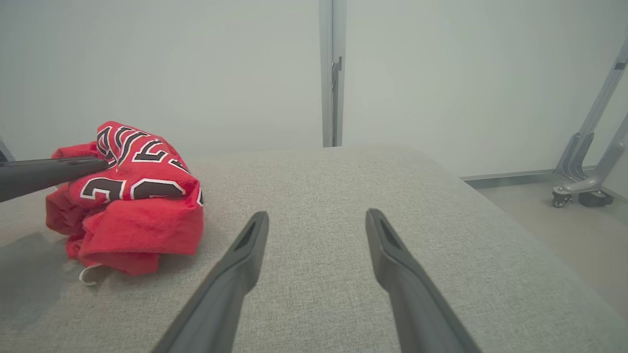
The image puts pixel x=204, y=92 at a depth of 67.8 cm.
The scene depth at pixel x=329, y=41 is 65.3 cm.
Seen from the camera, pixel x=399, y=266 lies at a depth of 7.5 cm.
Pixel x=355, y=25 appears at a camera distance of 63.5 cm.
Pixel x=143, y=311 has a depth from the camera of 19.2 cm.
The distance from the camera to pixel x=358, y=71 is 69.9 cm.
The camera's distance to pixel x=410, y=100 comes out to 76.2 cm.
